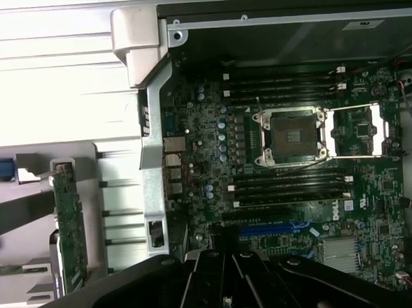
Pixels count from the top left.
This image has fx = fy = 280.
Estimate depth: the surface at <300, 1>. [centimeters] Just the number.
20.0

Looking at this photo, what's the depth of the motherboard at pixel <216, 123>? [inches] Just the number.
13.8

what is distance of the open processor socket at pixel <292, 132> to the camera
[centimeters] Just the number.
35.1

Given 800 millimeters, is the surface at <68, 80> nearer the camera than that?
yes

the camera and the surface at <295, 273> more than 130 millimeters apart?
no

